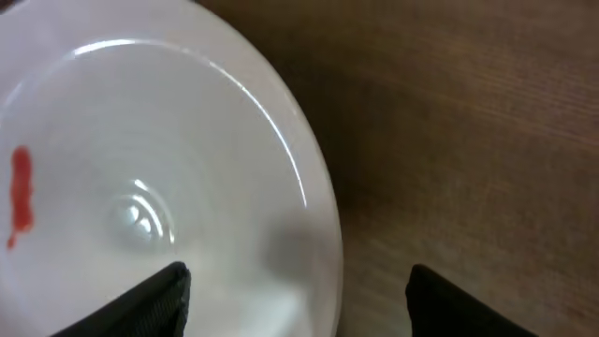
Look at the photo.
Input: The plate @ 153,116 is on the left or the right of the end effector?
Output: Left
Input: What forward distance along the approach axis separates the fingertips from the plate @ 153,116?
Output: About 6.1 centimetres
